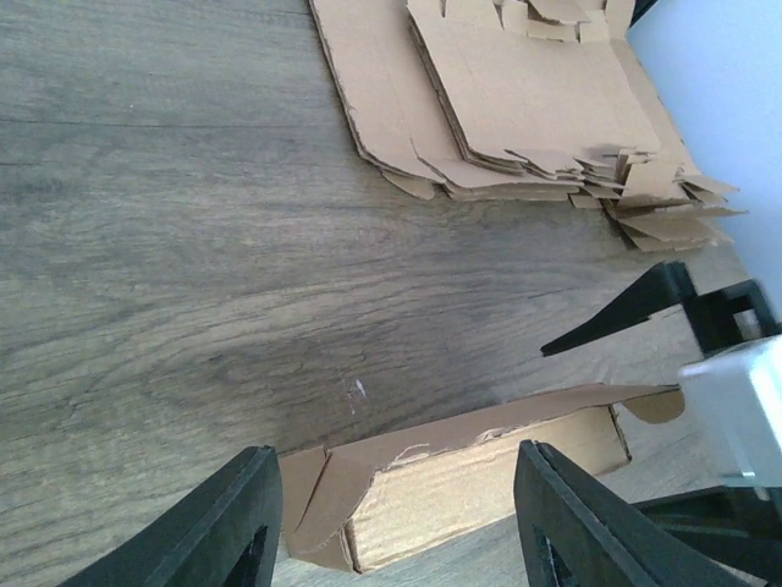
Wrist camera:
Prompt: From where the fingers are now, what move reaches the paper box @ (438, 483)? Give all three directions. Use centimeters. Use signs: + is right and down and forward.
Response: (1.8, 9.6, 9.0)

